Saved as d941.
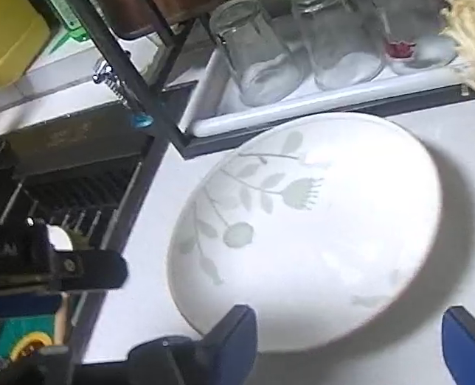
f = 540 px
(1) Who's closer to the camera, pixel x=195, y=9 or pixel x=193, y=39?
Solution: pixel x=195, y=9
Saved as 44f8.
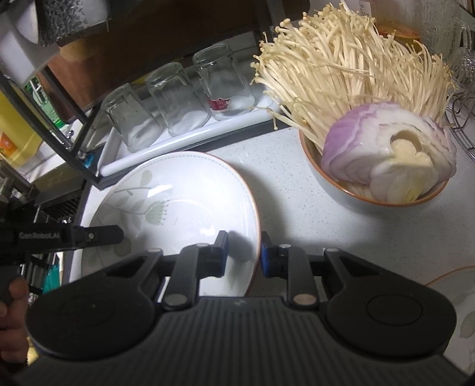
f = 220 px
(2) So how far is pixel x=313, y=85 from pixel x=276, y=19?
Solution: ~7.6 cm
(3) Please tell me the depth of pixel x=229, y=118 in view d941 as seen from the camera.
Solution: ~46.8 cm
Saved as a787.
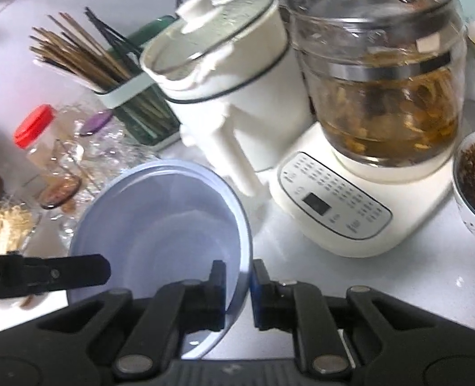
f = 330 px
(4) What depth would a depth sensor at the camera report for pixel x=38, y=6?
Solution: ~42.1 cm
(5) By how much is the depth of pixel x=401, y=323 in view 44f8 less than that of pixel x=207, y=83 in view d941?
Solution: 49.1 cm
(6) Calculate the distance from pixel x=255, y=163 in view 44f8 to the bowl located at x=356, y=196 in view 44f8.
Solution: ~13.1 cm
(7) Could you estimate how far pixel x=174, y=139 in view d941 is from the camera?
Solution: ~48.2 cm
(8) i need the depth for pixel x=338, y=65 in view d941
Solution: ~45.5 cm
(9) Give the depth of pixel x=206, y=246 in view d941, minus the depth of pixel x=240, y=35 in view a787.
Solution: 9.4 cm
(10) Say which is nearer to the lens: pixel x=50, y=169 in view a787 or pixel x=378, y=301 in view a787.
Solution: pixel x=378, y=301 in view a787
